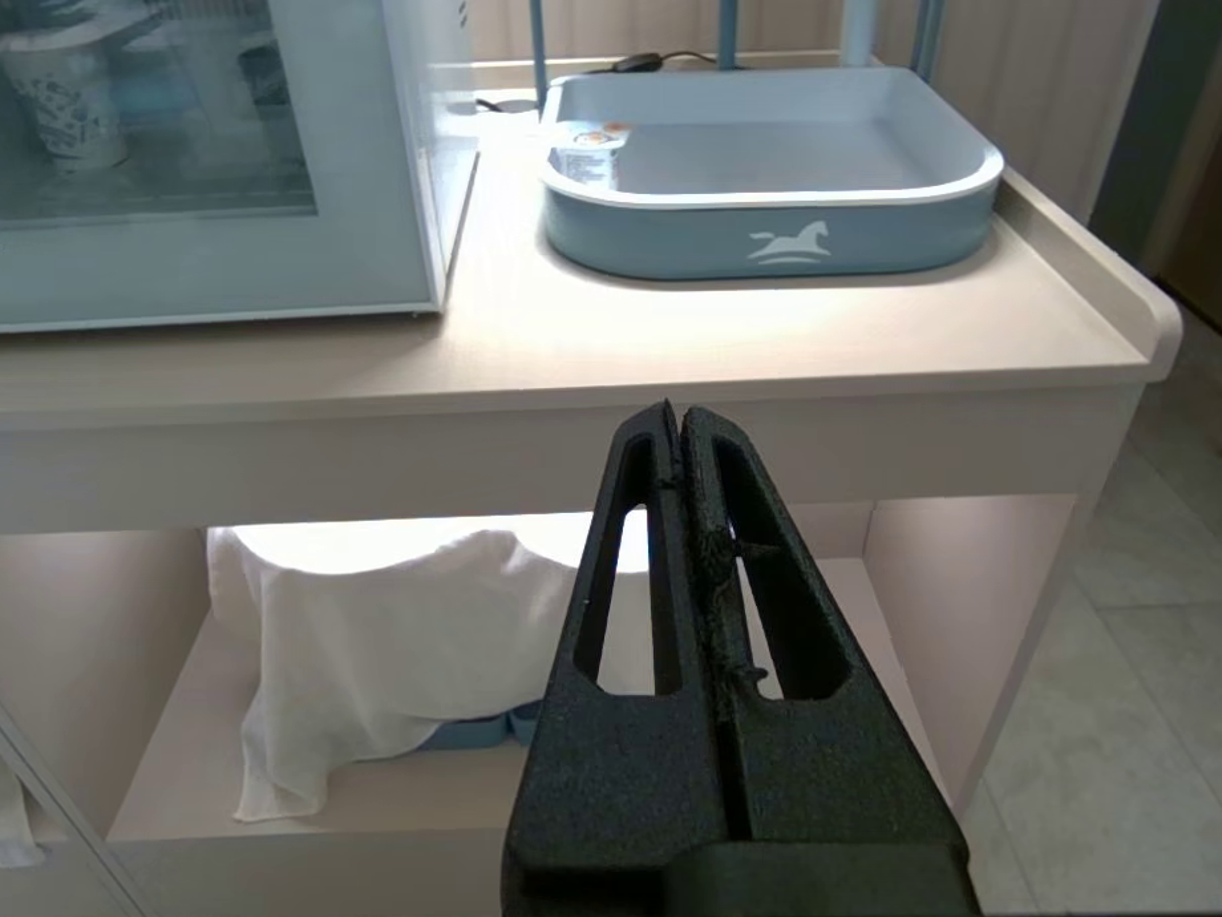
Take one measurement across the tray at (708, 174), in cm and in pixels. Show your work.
Actual size ~ 32.2 cm
Edges: (542, 179), (1003, 166)
Size in the image = sqrt((1003 - 542)**2 + (179 - 166)**2) = 461 px
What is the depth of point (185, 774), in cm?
87.0
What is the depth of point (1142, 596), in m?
1.553
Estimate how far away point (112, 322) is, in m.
0.541
